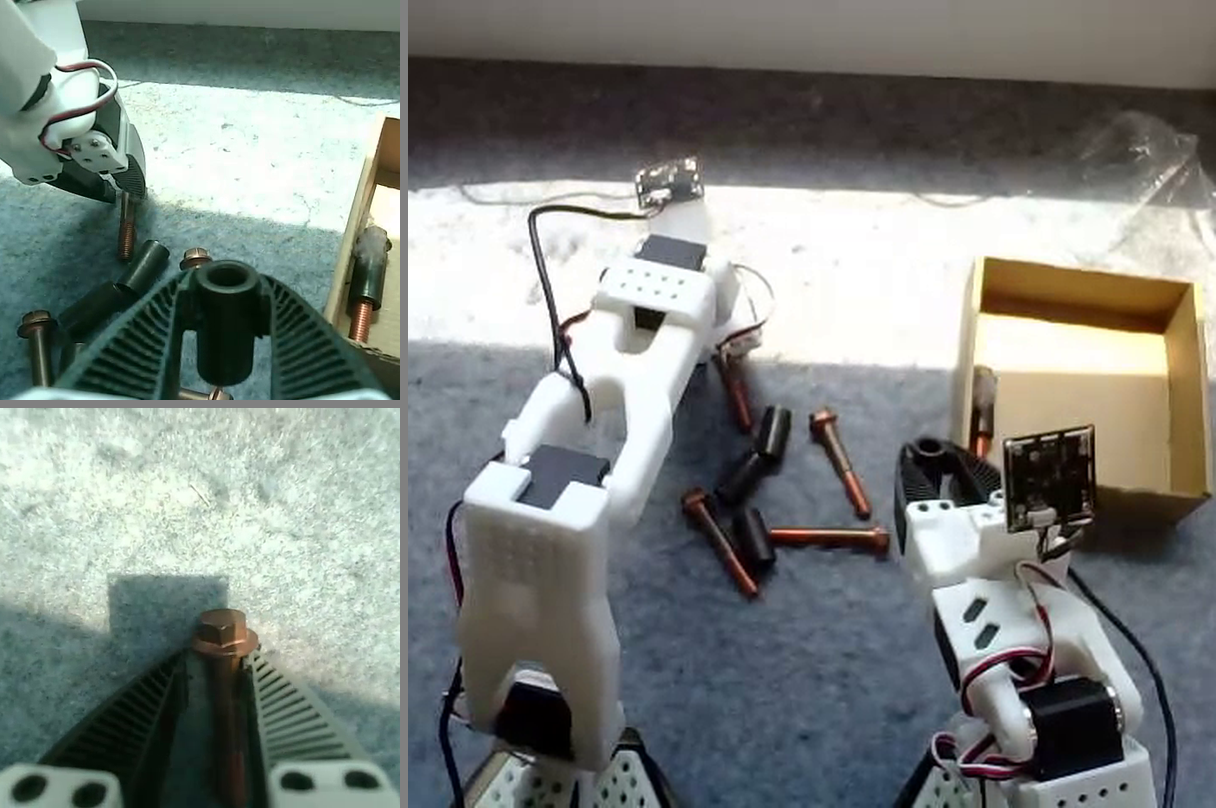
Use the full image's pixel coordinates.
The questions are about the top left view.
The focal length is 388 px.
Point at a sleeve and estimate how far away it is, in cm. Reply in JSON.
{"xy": [225, 326], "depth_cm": 11.4}
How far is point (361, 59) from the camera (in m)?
0.38
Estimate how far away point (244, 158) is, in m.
0.31
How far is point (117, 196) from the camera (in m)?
0.29
